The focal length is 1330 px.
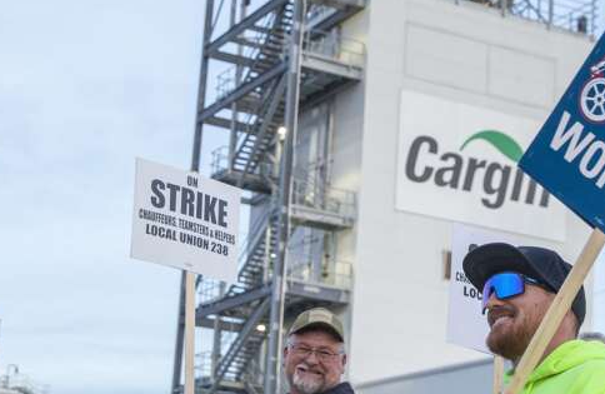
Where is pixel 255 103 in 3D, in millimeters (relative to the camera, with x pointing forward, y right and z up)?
(39391, -1391, 2775)

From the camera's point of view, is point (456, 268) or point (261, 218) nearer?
point (456, 268)

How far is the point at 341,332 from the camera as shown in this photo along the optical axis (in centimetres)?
597

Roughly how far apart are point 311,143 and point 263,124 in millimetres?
2096

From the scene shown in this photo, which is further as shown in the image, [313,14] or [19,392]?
[19,392]

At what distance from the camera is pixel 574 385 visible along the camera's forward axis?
374 cm

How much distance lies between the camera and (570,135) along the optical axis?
4.20m

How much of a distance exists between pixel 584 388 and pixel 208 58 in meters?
37.2

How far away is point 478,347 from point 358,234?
28.6 metres

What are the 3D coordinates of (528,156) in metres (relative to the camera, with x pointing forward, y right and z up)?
(4.22, 0.71, 0.13)

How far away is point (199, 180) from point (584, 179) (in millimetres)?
4063

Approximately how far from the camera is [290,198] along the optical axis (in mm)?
36182

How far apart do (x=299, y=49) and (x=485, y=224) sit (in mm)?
7280

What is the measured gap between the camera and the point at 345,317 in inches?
1413

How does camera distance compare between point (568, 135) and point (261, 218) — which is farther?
point (261, 218)

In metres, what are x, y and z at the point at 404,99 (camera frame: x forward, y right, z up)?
(37.50, 2.85, 2.73)

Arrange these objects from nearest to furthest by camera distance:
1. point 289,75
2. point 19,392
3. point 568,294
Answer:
point 568,294 → point 289,75 → point 19,392

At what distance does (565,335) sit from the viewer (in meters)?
4.03

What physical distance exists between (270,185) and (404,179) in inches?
152

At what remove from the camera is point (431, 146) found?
37.7 m

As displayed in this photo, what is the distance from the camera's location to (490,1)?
137 feet

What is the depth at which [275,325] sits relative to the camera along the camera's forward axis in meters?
34.7

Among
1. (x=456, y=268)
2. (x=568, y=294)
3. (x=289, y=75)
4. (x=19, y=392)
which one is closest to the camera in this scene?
(x=568, y=294)
